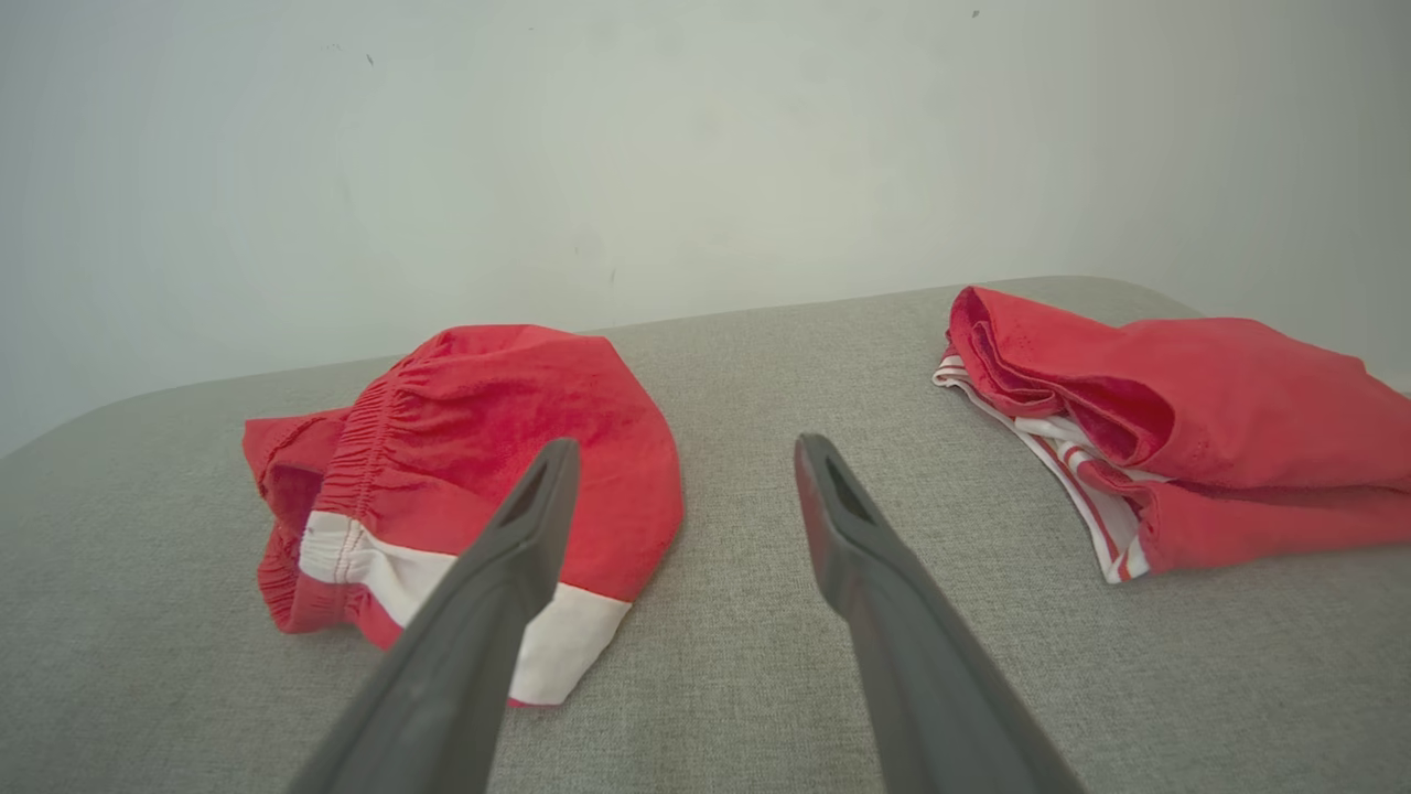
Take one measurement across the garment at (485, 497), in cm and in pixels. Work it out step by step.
Actual size ≈ 17.6 cm
Endpoints: (247, 424), (664, 552)
Apparent size = √((664 − 247)² + (552 − 424)²) = 436 px
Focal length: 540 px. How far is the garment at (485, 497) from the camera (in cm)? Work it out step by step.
Depth = focal length × actual size / apparent size = 540 × 17.6 / 436 = 21.8 cm
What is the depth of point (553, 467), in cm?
10.0
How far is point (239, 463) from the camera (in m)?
0.34
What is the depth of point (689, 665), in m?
0.20
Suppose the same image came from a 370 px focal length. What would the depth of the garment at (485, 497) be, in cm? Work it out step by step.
Depth = focal length × actual size / apparent size = 370 × 17.6 / 436 = 14.9 cm
